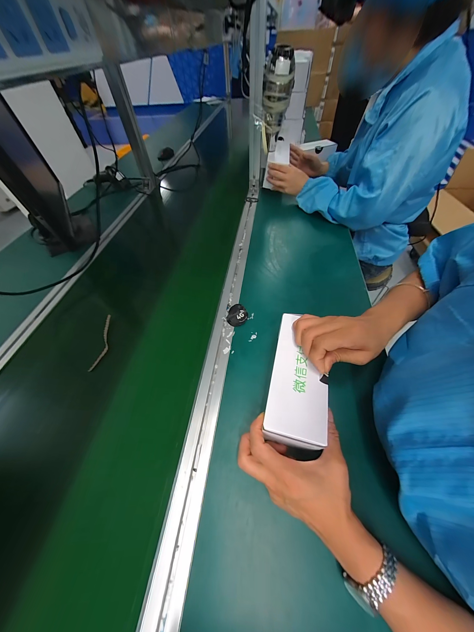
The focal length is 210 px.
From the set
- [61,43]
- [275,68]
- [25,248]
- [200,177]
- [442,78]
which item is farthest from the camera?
[200,177]

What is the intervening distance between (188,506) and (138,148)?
1049mm

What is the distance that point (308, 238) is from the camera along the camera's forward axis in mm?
610

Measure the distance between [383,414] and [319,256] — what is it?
1.382 feet

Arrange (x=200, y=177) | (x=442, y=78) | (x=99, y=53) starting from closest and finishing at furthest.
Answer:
(x=99, y=53), (x=442, y=78), (x=200, y=177)

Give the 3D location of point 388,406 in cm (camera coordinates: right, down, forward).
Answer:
(19.2, 11.5, 26.1)

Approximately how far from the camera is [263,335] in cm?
42.6

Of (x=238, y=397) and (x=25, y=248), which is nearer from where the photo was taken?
(x=238, y=397)

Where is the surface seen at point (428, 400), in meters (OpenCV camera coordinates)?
(0.201, 0.089, 0.216)

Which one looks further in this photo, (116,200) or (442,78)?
(116,200)

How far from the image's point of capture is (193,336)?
0.826 meters

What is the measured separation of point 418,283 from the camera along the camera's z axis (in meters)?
0.336

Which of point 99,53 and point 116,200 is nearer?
point 99,53

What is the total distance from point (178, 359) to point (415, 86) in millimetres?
936

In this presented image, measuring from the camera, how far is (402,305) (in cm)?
30.7

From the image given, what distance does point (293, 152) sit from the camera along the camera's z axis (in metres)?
0.775

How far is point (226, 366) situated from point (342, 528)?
0.826 ft

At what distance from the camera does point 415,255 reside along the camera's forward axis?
1459 millimetres

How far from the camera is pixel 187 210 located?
91.6 centimetres

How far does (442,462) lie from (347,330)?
0.497ft

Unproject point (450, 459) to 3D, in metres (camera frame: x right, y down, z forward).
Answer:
(0.205, 0.138, 0.197)

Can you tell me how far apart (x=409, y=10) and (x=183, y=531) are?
1.128 m

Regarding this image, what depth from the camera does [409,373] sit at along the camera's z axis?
24.5 centimetres
